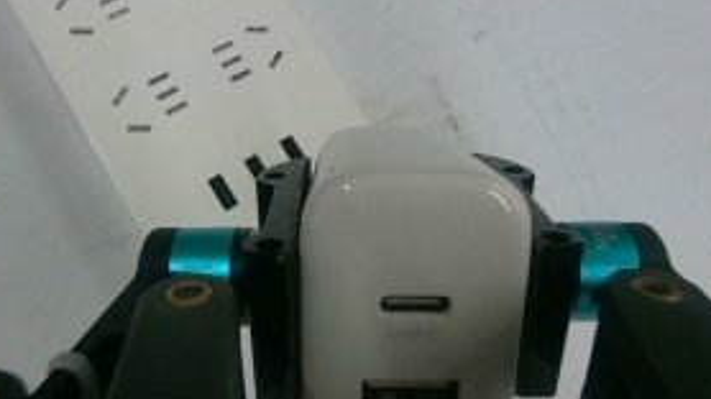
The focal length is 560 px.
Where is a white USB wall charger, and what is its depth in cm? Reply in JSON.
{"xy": [407, 323], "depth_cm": 8.6}
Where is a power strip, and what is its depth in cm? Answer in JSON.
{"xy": [159, 70], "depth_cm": 19.5}
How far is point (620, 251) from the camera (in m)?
0.093
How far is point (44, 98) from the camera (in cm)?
21.8
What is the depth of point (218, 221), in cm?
18.5
